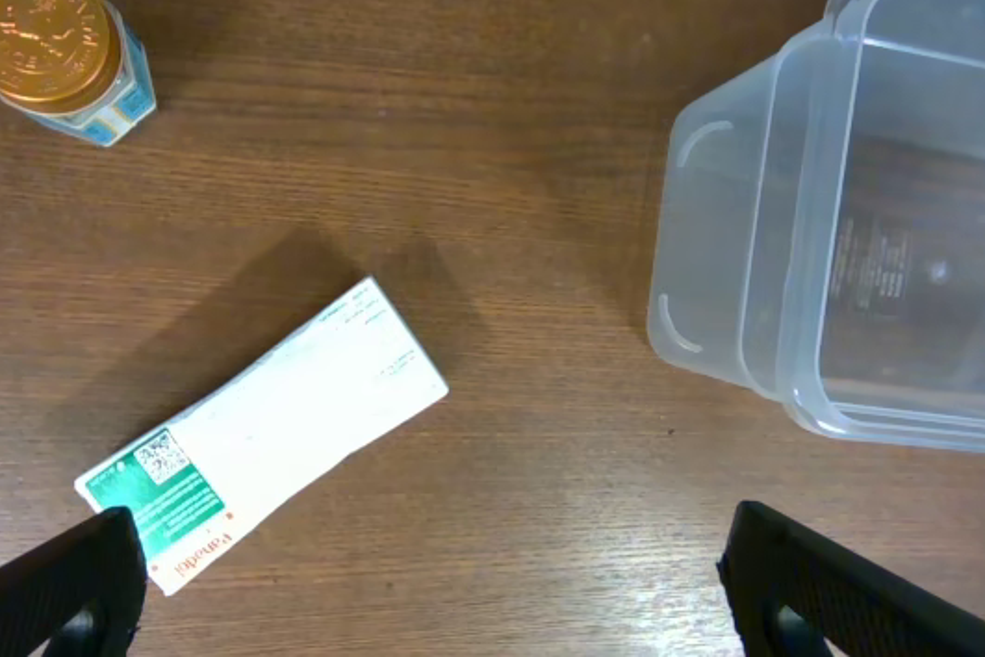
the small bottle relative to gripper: 10.6 centimetres to the left, 6.9 centimetres up, 11.0 centimetres forward.
